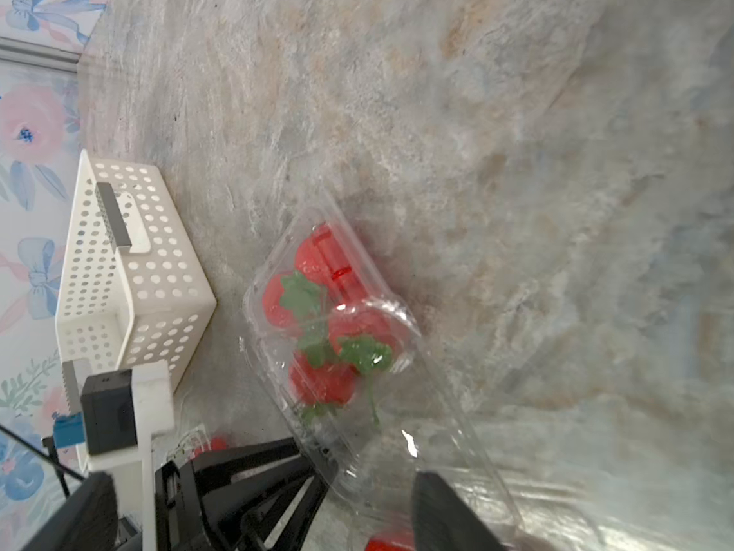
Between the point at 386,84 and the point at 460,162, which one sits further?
the point at 386,84

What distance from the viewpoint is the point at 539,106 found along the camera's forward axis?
0.194 metres

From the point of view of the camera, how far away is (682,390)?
0.175 metres

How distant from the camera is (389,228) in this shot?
0.248 metres

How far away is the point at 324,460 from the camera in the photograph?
267mm

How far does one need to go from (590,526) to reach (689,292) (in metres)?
0.091

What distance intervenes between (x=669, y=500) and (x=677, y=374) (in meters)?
0.041

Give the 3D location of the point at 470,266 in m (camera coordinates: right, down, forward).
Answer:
(0.045, -0.005, 0.220)

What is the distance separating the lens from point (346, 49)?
10.17 inches

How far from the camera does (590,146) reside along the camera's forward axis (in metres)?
0.185

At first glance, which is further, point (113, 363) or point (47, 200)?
point (47, 200)

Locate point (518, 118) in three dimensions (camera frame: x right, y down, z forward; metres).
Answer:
(0.062, -0.063, 0.200)

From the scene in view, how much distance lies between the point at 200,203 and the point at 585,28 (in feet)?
1.052

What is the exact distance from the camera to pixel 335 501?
0.957ft

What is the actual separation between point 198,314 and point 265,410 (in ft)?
0.330

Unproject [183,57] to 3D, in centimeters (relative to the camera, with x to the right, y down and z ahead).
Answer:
(-18.7, -20.8, 40.1)

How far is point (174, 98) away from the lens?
0.417 m

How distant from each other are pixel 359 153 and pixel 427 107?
48 millimetres

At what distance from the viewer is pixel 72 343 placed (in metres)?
0.530

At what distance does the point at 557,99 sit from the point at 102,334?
60.0cm

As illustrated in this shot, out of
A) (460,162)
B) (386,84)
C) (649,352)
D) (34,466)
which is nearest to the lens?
(649,352)

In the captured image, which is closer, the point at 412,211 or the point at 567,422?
the point at 567,422

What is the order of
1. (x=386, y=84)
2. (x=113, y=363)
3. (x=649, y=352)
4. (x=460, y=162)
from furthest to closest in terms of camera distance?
(x=113, y=363) > (x=386, y=84) > (x=460, y=162) > (x=649, y=352)
